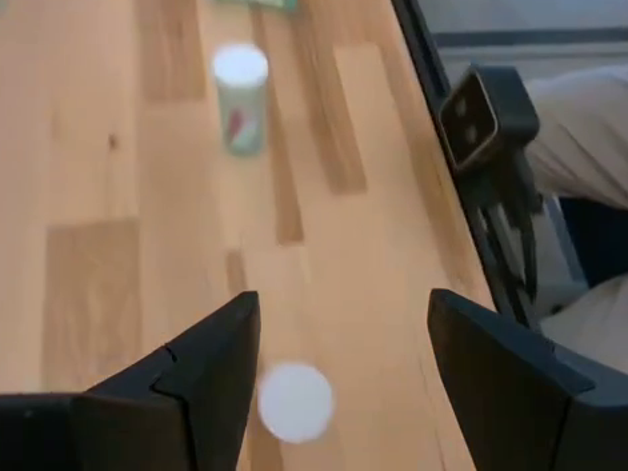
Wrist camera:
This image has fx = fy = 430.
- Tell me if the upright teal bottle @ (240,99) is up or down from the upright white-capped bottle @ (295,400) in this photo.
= up
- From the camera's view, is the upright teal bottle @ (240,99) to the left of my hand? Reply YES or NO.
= YES.
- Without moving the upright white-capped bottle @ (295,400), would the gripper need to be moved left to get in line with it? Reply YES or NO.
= YES.
